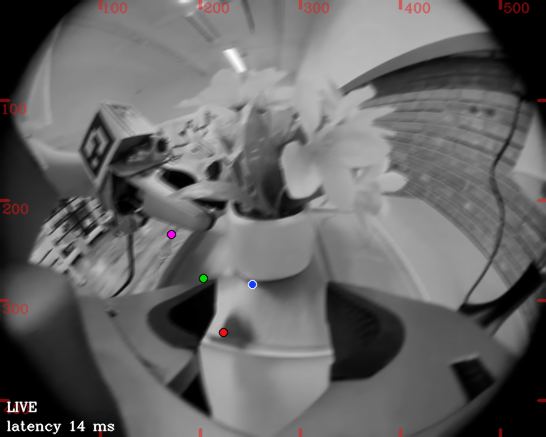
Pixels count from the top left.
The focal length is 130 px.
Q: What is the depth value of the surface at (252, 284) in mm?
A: 142 mm.
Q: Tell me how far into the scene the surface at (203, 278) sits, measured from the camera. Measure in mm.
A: 145 mm.
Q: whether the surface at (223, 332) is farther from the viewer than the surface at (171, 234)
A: No.
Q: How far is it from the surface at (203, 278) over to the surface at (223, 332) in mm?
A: 72 mm.
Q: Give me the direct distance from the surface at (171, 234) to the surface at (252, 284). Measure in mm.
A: 1631 mm.
